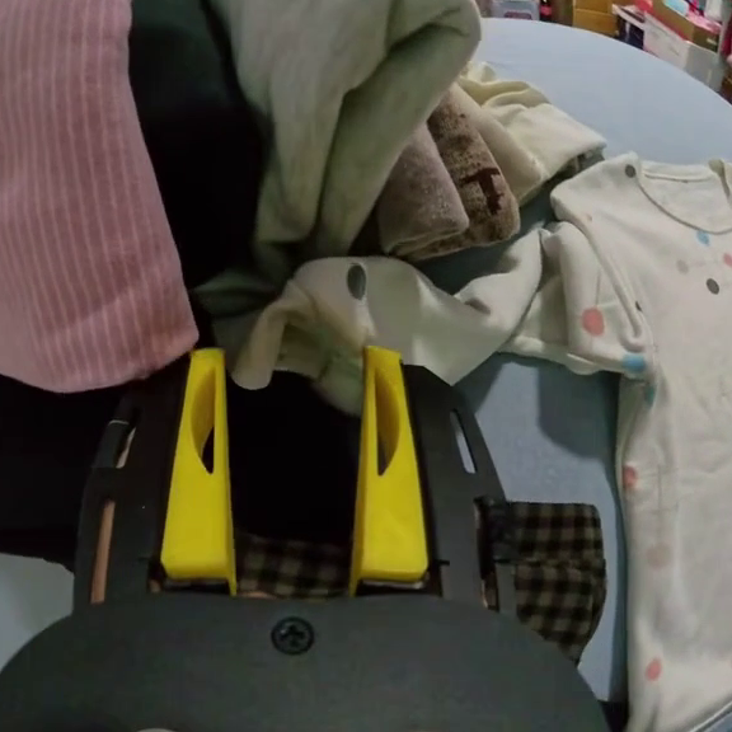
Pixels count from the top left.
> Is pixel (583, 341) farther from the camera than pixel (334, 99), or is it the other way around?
Pixel (583, 341).
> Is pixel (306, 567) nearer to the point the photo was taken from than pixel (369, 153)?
No.
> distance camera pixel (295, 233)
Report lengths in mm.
About 180 mm.
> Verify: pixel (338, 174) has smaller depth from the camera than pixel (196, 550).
No.
